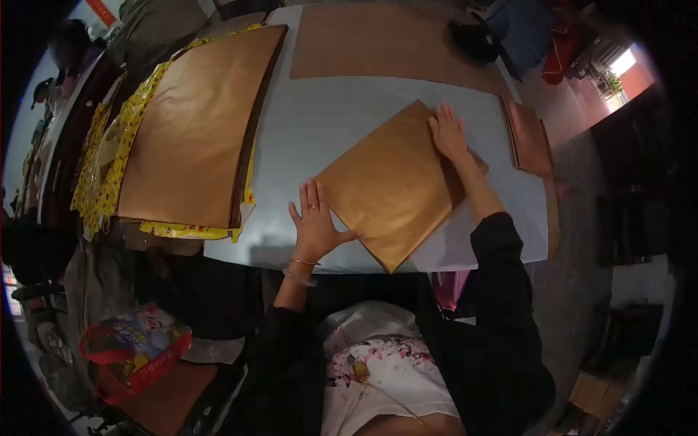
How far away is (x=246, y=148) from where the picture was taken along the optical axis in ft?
1.503

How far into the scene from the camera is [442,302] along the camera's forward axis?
81.2 cm

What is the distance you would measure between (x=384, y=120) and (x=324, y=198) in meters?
0.233

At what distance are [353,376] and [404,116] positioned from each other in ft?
1.719

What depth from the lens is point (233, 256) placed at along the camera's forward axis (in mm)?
436

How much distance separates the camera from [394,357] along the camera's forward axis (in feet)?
0.778

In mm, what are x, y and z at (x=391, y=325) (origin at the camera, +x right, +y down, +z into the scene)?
(105, 220, 429)

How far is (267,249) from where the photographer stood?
436mm

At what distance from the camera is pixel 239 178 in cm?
44.7

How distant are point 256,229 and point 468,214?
461mm

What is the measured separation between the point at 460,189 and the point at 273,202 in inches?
16.11

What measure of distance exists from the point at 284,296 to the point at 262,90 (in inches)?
19.47

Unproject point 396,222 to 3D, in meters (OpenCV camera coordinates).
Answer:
(0.108, 0.001, 0.437)

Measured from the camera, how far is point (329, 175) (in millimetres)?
451

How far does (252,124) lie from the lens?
466mm

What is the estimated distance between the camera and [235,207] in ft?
1.437

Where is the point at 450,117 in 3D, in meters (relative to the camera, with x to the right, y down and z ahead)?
(0.261, -0.254, 0.452)

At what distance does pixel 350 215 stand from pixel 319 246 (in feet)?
0.304
